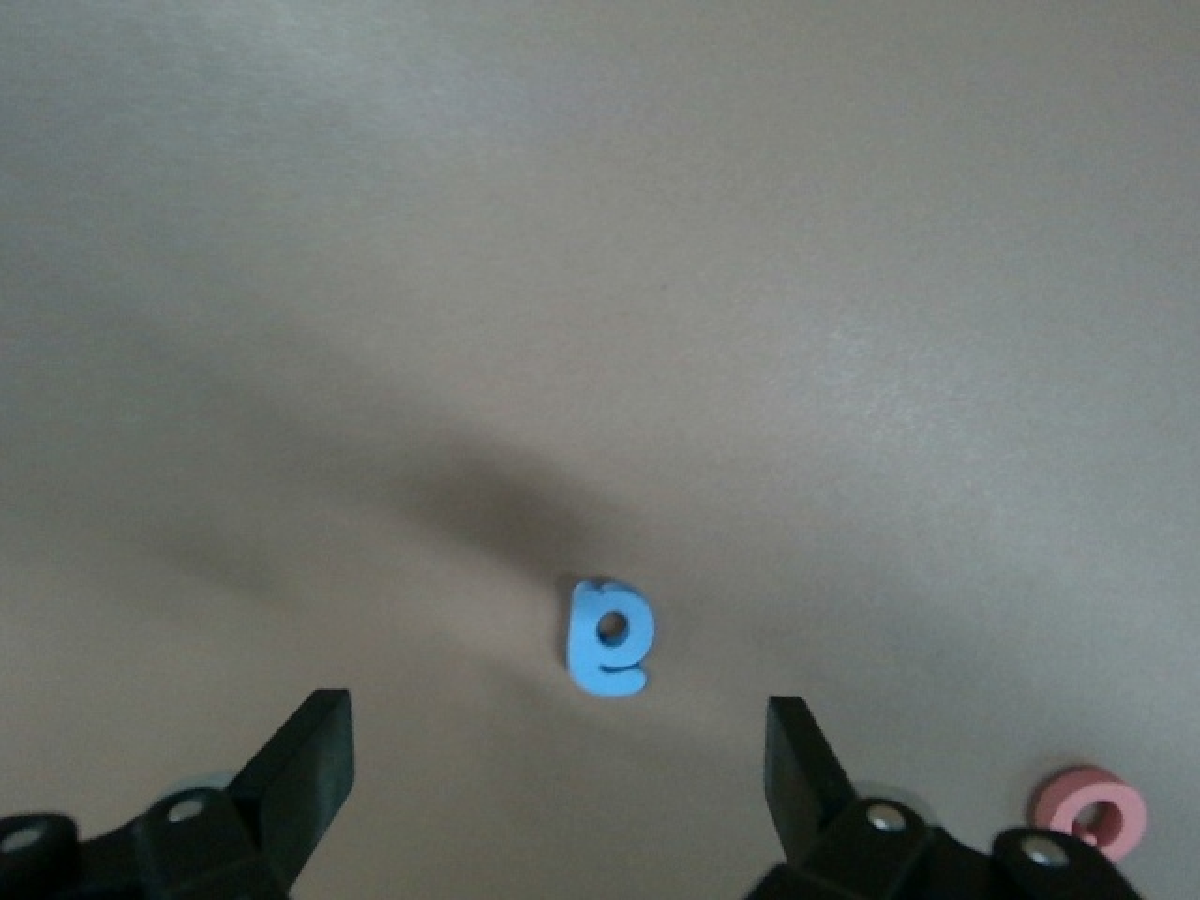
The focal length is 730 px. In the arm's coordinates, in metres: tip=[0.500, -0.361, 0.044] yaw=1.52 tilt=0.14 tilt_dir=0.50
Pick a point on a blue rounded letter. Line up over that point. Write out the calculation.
Blue rounded letter: at (612, 636)
Spot straight below the gripper: (558, 633)
Offset right in the picture ≈ 0.016 m
Offset up in the picture ≈ -0.001 m
Picture right, in the arm's axes = (cos(yaw), sin(yaw)) = (cos(1.52), sin(1.52)) = (0.051, 0.999)
Picture up, in the arm's axes = (-sin(yaw), cos(yaw)) = (-0.999, 0.051)
Move = offset right * picture right + offset up * picture up = 0.016 * (0.051, 0.999) + (-0.001) * (-0.999, 0.051) = (0.002, 0.016) m
New position = tip + move = (0.500, -0.361) + (0.002, 0.016) = (0.502, -0.345) m
Length of the move = sqrt(0.002^2 + 0.016^2) = 0.016 m
Lined up before the move (within 0.02 m)? 0.016 < 0.02, so yes
